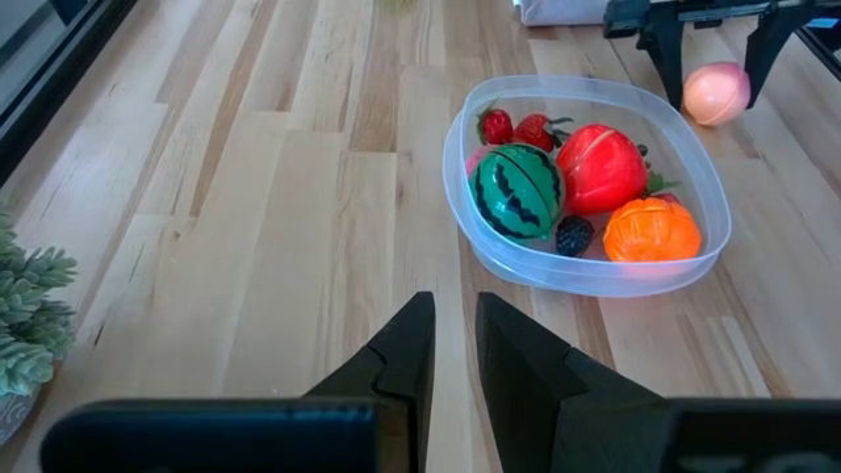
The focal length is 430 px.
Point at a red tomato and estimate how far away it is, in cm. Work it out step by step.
Location: (599, 158)
Opposite edges: (594, 125), (611, 210)
Size in the image = √((611 − 594)² + (210 − 125)²) = 87 px
Actual size ≈ 5.4 cm
Distance from the camera = focal length × actual size / size in the image = 430 × 5.4 / 87 = 26.7 cm
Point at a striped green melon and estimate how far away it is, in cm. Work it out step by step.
Location: (515, 179)
Opposite edges: (485, 157), (554, 225)
Size in the image = √((554 − 485)² + (225 − 157)²) = 97 px
Actual size ≈ 5.5 cm
Distance from the camera = focal length × actual size / size in the image = 430 × 5.5 / 97 = 24.4 cm
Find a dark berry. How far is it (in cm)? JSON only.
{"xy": [576, 230], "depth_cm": 26.5}
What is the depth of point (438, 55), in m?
0.413
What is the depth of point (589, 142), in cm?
26.1
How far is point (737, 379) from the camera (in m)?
0.247
